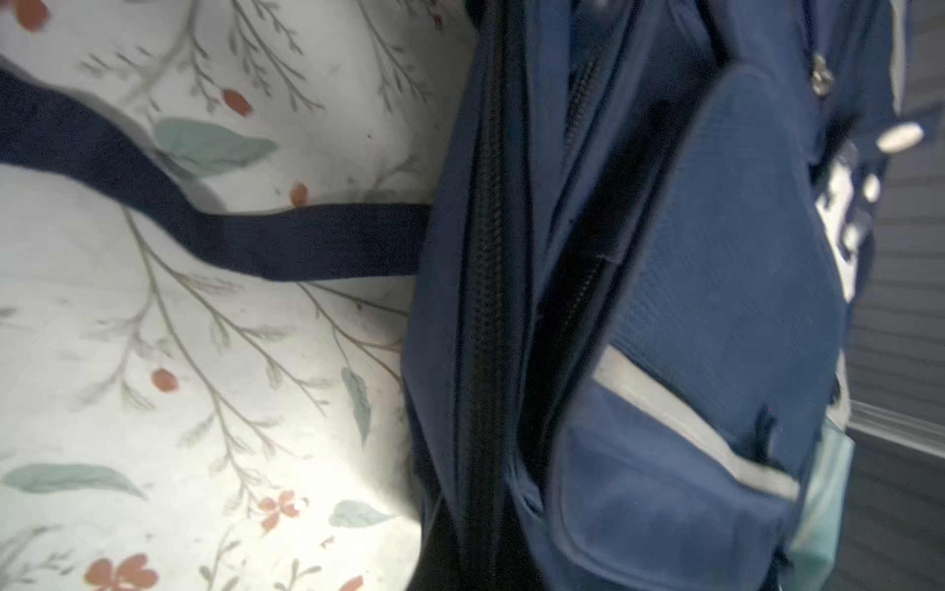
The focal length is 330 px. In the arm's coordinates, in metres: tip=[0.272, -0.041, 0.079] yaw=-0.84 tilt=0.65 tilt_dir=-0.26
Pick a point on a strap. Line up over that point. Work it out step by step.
Strap: pixel (339, 241)
Going straight down, the gripper lands at: (391, 400)
Error right in the picture ≈ -0.019 m
Error up in the picture ≈ 0.066 m
Picture right, in the arm's axes = (cos(yaw), sin(yaw)) = (cos(-0.84), sin(-0.84)) = (0.667, -0.745)
Picture up, in the arm's axes = (-sin(yaw), cos(yaw)) = (0.745, 0.667)
Move = error right × picture right + error up × picture up = -0.019 × (0.667, -0.745) + 0.066 × (0.745, 0.667) = (0.036, 0.058) m
Goal = tip + move = (0.272, -0.041) + (0.036, 0.058) = (0.308, 0.017) m
Length of the move = √(0.036² + 0.058²) = 0.068 m
Lined up before moving (within 0.02 m)? 0.068 ≥ 0.02, so no
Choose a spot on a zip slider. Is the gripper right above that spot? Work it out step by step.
Zip slider: pixel (822, 77)
Going straight down, the gripper lands at: (391, 400)
Error right in the picture ≈ 0.188 m
Error up in the picture ≈ 0.139 m
Picture right, in the arm's axes = (cos(yaw), sin(yaw)) = (cos(-0.84), sin(-0.84)) = (0.667, -0.745)
Picture up, in the arm's axes = (-sin(yaw), cos(yaw)) = (0.745, 0.667)
Move = error right × picture right + error up × picture up = 0.188 × (0.667, -0.745) + 0.139 × (0.745, 0.667) = (0.229, -0.047) m
Goal = tip + move = (0.272, -0.041) + (0.229, -0.047) = (0.501, -0.088) m
Length of the move = √(0.229² + (-0.047)²) = 0.234 m
Lined up (within 0.02 m)? 0.234 ≥ 0.02, so no
